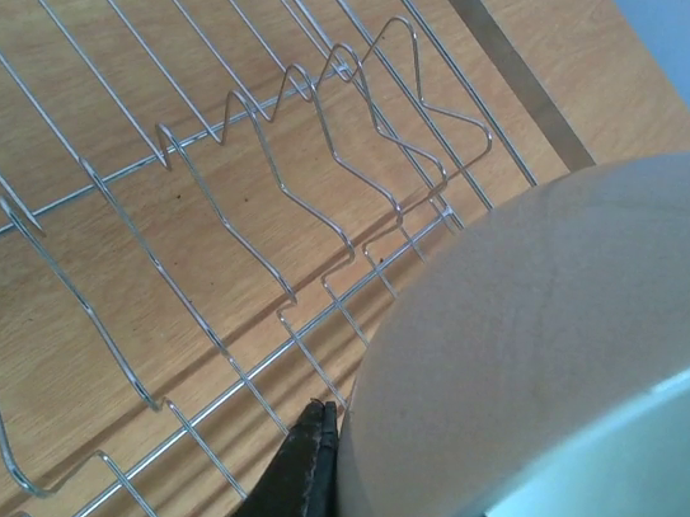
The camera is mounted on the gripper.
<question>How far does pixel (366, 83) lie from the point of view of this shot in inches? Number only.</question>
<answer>13.1</answer>
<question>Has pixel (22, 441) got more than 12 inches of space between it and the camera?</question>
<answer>No</answer>
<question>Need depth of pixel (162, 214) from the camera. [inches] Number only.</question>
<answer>10.1</answer>
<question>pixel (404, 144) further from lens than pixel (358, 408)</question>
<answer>Yes</answer>
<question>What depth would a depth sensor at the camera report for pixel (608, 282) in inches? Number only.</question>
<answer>2.4</answer>
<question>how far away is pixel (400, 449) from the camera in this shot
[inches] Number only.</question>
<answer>2.5</answer>
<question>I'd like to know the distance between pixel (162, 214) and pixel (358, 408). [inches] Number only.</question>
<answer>8.3</answer>
